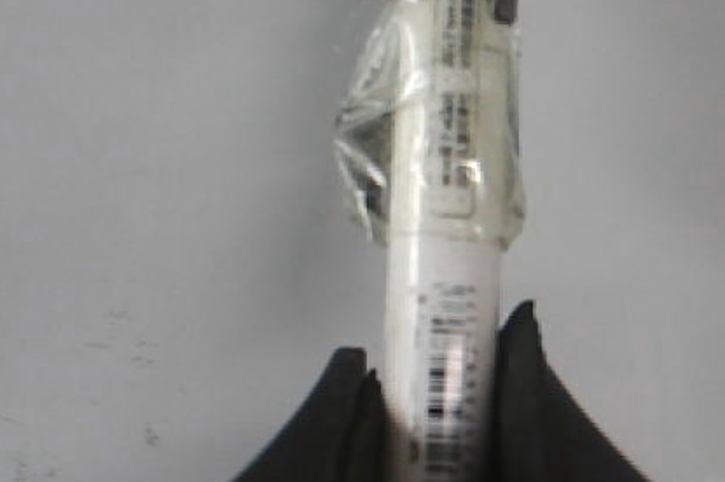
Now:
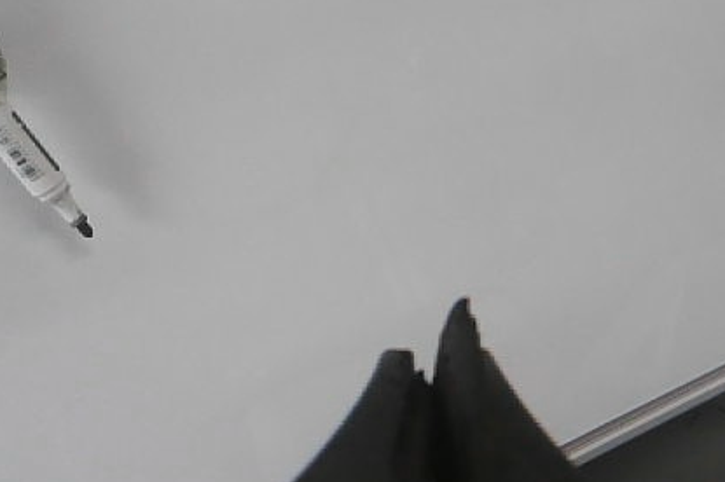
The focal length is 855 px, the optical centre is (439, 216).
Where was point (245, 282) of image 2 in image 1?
out of view
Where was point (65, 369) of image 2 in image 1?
out of view
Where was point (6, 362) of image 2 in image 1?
out of view
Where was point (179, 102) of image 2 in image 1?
[681, 266]
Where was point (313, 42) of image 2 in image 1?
out of view
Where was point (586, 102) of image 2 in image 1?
out of view
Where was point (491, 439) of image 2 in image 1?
on the gripper
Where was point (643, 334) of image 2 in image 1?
out of view
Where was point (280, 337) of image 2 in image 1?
out of view
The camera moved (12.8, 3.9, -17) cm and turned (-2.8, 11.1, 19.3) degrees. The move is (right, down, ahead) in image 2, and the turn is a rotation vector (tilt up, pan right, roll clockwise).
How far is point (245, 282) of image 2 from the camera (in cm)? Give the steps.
In image 1: out of view, so can't triangulate
Estimated depth ≈ 40.2 cm
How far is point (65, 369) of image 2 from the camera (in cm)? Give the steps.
In image 1: out of view, so can't triangulate
Estimated depth ≈ 38.0 cm
